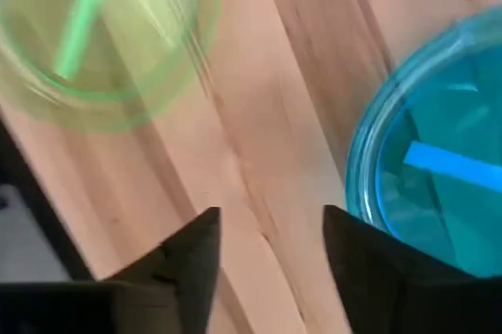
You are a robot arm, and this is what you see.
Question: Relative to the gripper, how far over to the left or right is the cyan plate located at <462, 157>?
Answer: Right 100 millimetres

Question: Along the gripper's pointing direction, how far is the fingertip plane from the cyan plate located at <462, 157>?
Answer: 48 millimetres

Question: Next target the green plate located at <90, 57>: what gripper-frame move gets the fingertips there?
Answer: Left 97 millimetres / up 55 millimetres / forward 85 millimetres

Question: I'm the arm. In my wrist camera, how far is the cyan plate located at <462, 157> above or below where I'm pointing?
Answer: Up 8 millimetres

